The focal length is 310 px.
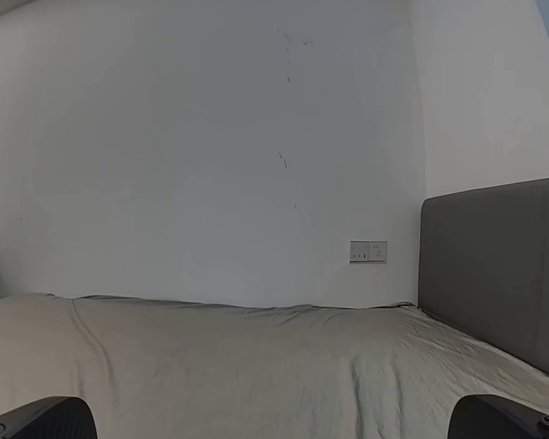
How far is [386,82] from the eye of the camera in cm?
138.9

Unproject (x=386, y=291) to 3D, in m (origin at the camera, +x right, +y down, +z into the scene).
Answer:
(0.521, 0.328, 1.360)

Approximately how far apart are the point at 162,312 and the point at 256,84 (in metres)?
1.077

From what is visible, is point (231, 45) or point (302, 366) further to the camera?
point (231, 45)

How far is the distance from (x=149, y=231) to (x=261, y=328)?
2.245 ft

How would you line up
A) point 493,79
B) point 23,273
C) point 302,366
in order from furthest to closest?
point 23,273 → point 493,79 → point 302,366

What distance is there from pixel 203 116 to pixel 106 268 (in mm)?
835

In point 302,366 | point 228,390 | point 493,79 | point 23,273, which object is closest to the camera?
point 228,390

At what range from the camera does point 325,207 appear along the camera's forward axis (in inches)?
53.61

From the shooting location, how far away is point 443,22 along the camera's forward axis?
1.101 metres

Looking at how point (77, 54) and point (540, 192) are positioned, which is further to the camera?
point (77, 54)

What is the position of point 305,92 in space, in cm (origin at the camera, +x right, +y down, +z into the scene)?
(14.2, -59.0, 137.2)

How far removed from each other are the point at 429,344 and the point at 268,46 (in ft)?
4.686

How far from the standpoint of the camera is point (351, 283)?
135.7 cm

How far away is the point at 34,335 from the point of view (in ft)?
2.491

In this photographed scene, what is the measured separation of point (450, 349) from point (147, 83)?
5.385 ft

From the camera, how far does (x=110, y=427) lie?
1.349 ft

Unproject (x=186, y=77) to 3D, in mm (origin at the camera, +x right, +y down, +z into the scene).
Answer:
(-411, -677, 1353)

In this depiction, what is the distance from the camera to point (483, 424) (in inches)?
2.44

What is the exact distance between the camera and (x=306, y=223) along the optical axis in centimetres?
135.8

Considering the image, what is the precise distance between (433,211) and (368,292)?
46.3cm

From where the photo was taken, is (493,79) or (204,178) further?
(204,178)

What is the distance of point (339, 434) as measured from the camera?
440mm
